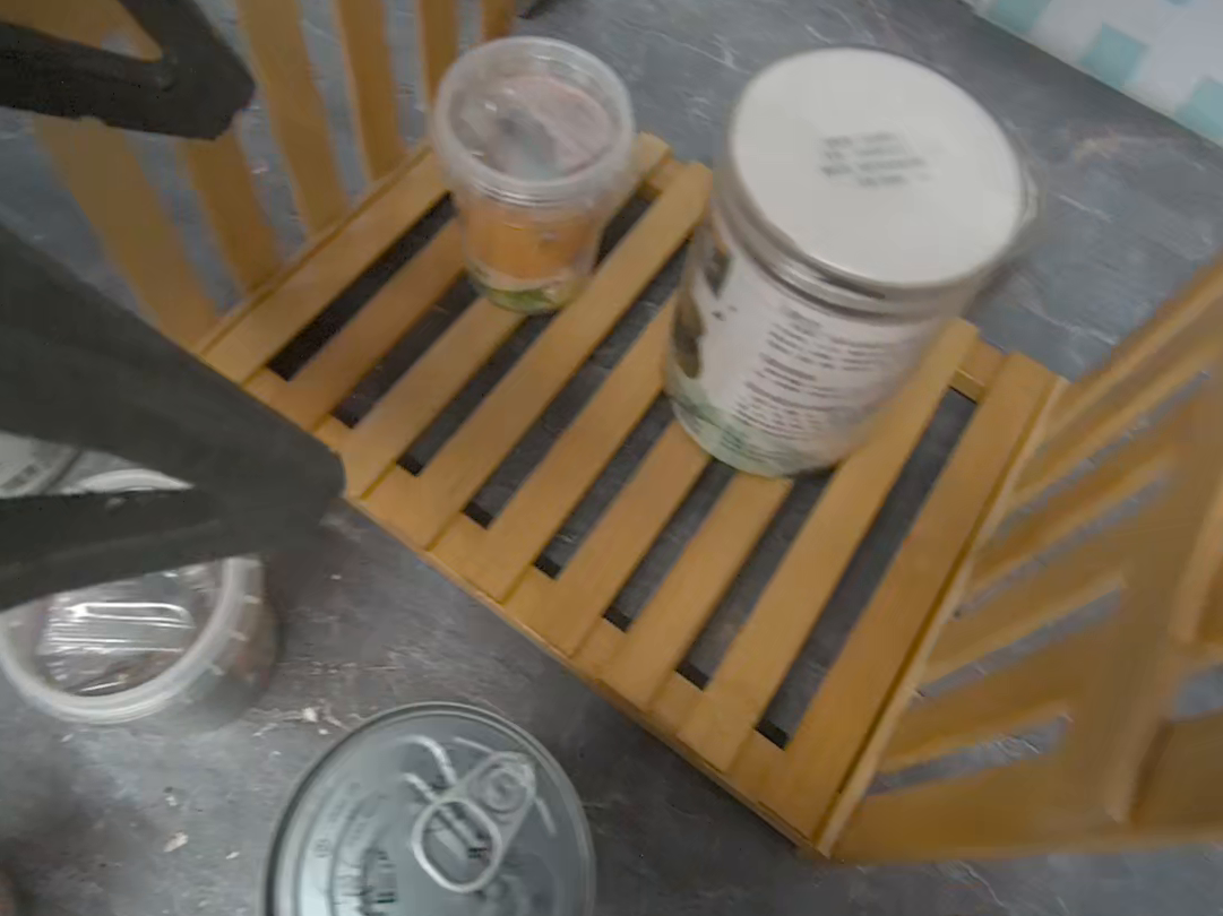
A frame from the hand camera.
(1) Is the white-lidded jar located at (x=875, y=195) more than 100 mm in width?
Solution: no
(2) What is the true 3D distance from the white-lidded jar located at (x=875, y=195) to the silver tin located at (x=430, y=873)?
Solution: 203 mm
(3) Which of these two is further from the camera: the white-lidded jar located at (x=875, y=195), the silver tin located at (x=430, y=873)?
Solution: the white-lidded jar
